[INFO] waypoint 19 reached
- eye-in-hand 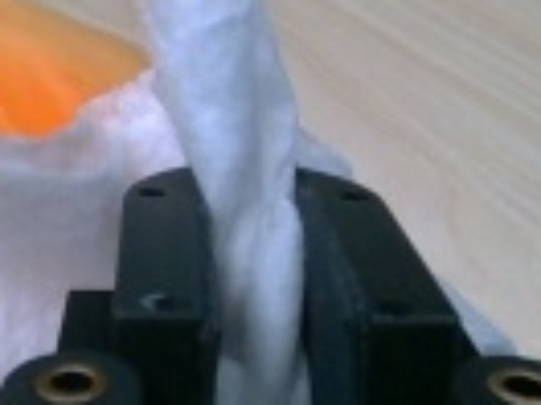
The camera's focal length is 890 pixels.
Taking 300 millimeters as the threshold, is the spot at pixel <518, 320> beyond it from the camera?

No.

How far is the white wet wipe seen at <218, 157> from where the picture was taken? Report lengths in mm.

Approx. 107 millimeters.

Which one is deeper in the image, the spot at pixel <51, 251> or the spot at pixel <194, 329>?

The spot at pixel <51, 251>.

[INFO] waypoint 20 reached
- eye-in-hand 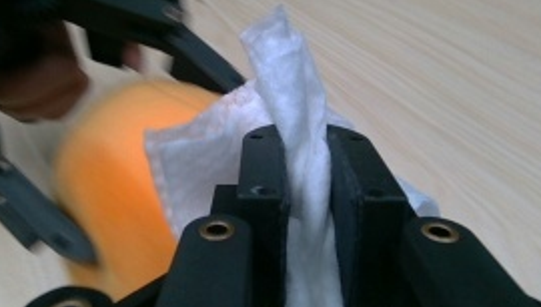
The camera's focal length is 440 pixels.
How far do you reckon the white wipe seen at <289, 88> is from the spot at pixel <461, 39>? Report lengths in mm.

Approx. 273 millimeters.

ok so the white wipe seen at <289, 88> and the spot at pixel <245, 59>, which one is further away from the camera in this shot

The spot at pixel <245, 59>.

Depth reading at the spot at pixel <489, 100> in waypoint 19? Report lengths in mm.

Approx. 273 millimeters.

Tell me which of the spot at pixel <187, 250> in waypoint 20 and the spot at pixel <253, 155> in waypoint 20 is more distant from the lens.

The spot at pixel <253, 155> in waypoint 20.

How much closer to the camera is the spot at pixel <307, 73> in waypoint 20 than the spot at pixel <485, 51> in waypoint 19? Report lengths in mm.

163 millimeters.

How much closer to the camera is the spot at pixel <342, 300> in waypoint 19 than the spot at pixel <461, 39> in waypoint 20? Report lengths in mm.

255 millimeters.

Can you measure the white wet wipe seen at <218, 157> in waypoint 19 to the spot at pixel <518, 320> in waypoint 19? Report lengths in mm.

Approx. 138 millimeters.

